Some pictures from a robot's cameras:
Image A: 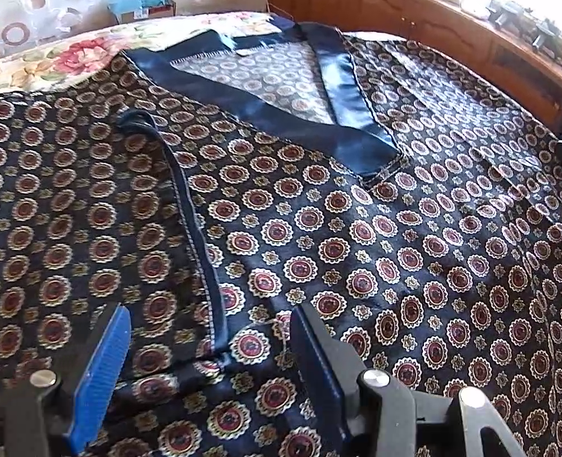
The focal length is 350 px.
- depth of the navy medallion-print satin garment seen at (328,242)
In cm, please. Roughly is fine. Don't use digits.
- Seventeen centimetres.
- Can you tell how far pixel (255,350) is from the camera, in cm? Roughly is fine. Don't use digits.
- Thirteen centimetres.
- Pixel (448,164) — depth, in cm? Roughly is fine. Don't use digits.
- Twenty-three centimetres.
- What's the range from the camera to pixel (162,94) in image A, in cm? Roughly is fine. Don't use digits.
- Twenty-three centimetres.
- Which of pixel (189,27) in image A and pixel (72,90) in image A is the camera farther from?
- Pixel (189,27) in image A.
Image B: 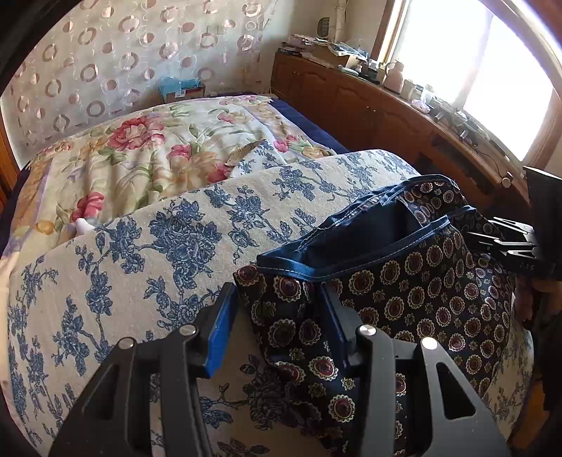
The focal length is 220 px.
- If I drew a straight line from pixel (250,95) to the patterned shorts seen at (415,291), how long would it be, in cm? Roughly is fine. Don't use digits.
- One hundred twenty-eight centimetres.
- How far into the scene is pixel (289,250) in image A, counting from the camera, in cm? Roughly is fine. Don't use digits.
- Seventeen centimetres.
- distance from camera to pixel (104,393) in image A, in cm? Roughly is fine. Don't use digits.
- Seven centimetres.
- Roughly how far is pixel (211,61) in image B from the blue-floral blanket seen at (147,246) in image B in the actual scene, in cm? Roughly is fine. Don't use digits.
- One hundred seventy-eight centimetres.
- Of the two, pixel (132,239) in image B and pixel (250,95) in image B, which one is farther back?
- Pixel (250,95) in image B.
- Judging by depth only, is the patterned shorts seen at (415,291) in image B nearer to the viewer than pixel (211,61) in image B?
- Yep.
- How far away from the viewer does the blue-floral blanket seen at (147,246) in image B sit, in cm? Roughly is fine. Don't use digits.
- Thirteen centimetres.
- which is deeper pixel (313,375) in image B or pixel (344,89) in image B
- Pixel (344,89) in image B.
